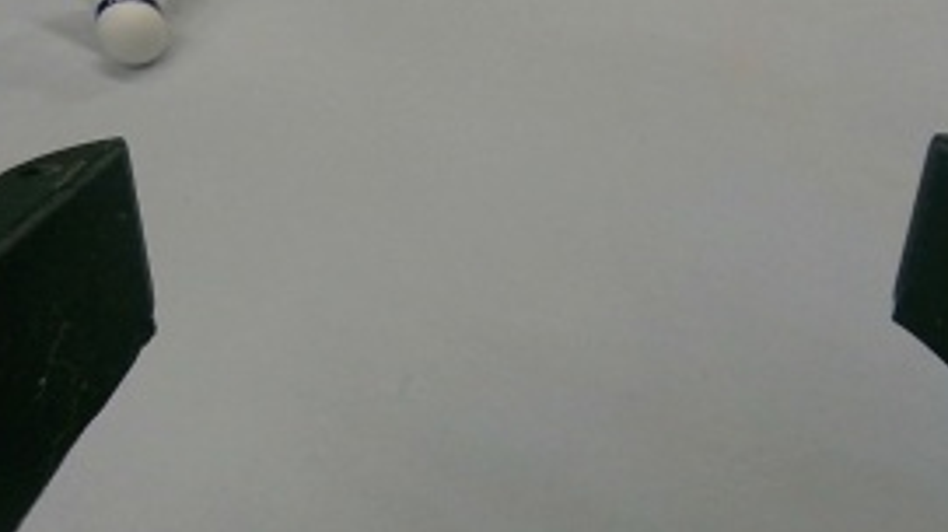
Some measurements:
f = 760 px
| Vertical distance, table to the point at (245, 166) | 0.0 in |
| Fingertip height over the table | 2.9 in |
